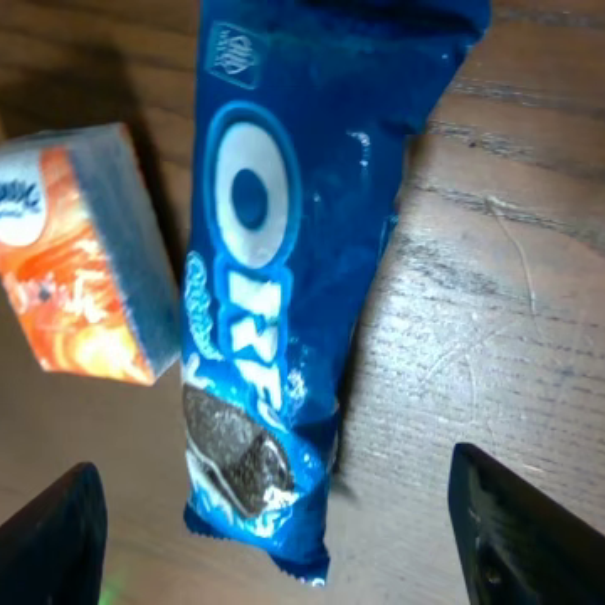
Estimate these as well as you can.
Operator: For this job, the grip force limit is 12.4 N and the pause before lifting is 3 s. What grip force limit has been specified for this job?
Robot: The specified grip force limit is 12.4 N.
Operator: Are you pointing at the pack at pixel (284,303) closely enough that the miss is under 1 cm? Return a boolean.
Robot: false
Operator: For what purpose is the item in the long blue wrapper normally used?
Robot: Eating as a snack
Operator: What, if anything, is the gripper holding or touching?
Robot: The gripper does not appear to be holding or touching anything.
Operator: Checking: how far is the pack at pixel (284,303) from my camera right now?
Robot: 11.7 cm
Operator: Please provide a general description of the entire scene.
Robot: A blue Oreo snack packet lies on a brown wooden surface, with a small orange and grey box-like item to its left. Two dark gripper fingers are visible at the lower left and lower right edges of the view.
